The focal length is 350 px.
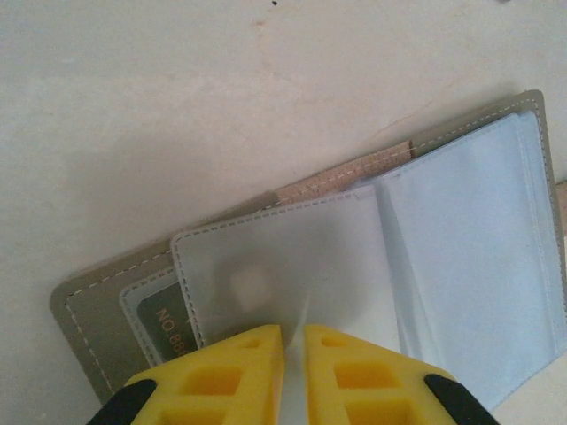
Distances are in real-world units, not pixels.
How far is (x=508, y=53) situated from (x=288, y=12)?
3.26 inches

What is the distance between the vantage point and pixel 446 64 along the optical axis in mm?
112

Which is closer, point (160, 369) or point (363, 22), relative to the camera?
point (160, 369)

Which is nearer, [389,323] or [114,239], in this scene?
[114,239]

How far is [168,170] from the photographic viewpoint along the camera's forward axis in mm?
84

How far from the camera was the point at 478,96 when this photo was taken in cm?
11.8

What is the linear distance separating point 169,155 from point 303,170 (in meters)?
0.036

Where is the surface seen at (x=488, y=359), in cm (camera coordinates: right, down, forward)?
(7.3, 5.3, 12.3)

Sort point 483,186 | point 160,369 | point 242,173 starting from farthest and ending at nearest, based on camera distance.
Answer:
1. point 483,186
2. point 242,173
3. point 160,369

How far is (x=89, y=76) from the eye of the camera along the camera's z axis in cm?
7.7

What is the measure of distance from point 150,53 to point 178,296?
0.191ft

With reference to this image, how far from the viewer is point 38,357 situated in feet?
0.256

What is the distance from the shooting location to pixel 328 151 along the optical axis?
9.9 centimetres

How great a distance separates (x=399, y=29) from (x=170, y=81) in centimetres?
7.0

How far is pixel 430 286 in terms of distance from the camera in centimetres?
10.8

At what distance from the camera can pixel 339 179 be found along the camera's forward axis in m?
0.101

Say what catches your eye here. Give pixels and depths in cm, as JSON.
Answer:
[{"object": "open card holder", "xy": [478, 230], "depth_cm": 11.4}]

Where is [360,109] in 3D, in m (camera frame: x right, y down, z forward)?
(0.022, -0.030, 0.102)
